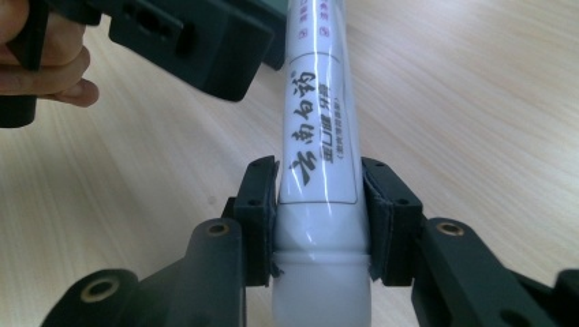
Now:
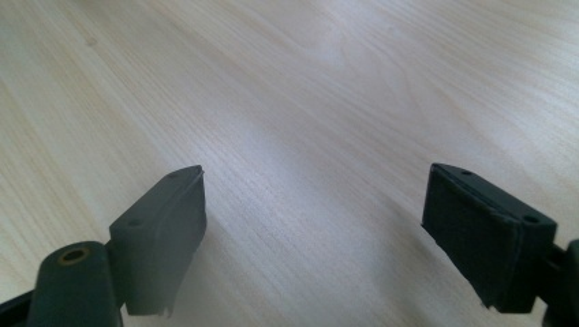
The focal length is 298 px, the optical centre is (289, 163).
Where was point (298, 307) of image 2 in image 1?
out of view
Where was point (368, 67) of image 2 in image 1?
hidden
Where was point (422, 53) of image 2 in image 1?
[475, 222]
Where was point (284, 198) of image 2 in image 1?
out of view
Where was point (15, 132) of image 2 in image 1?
hidden
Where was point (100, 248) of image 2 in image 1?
on the gripper
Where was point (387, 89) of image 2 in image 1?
hidden
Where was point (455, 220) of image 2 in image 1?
on the gripper
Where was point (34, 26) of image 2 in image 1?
[171, 183]
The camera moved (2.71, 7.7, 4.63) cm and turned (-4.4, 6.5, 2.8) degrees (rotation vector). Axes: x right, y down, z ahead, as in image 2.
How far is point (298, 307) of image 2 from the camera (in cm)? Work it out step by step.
Match in image 1: out of view, so can't triangulate
Depth by eye ≈ 9.7 cm
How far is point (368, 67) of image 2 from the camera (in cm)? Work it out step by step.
Match in image 1: hidden, so can't triangulate
Depth by eye ≈ 15.2 cm
